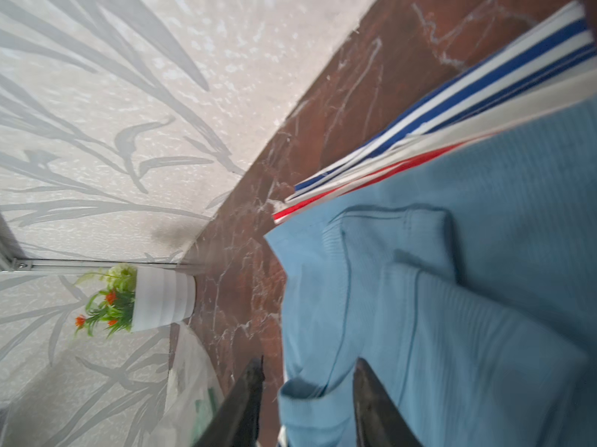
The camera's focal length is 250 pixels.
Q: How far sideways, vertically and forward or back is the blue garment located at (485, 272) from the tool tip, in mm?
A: right: 67 / up: 31 / forward: 15
